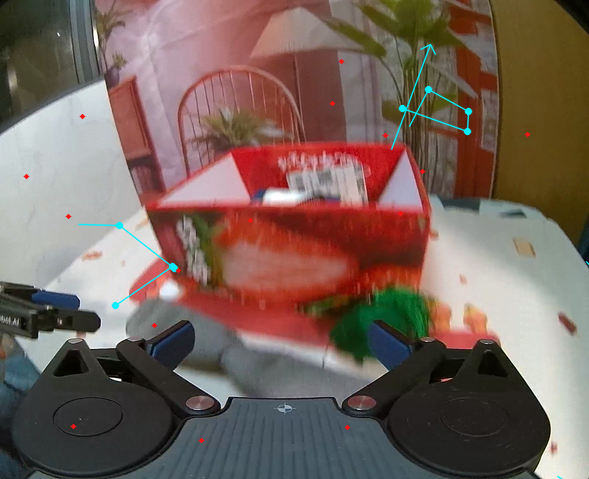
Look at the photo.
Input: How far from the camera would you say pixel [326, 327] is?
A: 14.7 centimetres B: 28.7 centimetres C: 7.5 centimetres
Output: B
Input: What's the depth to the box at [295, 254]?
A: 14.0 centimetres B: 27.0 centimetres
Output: B
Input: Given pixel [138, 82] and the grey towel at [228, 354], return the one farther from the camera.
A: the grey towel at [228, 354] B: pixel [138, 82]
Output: B
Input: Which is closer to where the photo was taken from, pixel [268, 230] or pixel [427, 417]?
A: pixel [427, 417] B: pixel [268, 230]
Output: A
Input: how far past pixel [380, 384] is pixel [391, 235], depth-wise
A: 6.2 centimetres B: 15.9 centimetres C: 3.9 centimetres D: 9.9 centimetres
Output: B
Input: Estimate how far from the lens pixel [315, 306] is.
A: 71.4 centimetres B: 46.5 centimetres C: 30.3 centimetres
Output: C
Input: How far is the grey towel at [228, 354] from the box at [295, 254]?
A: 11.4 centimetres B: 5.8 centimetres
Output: A
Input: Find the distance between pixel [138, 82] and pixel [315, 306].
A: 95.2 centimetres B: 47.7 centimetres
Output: A
